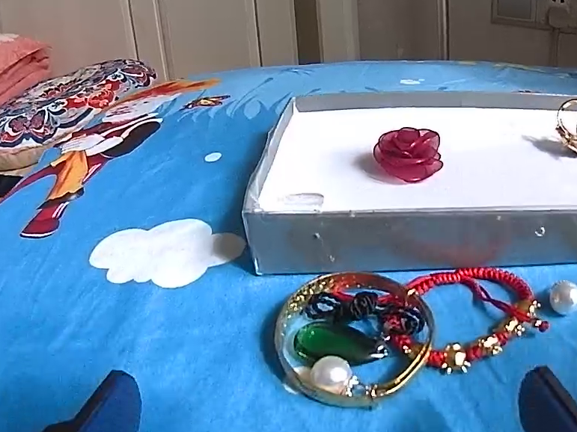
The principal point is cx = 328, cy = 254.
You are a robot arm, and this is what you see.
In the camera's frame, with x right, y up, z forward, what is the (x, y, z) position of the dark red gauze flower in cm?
(4.6, 5.4, 26.3)

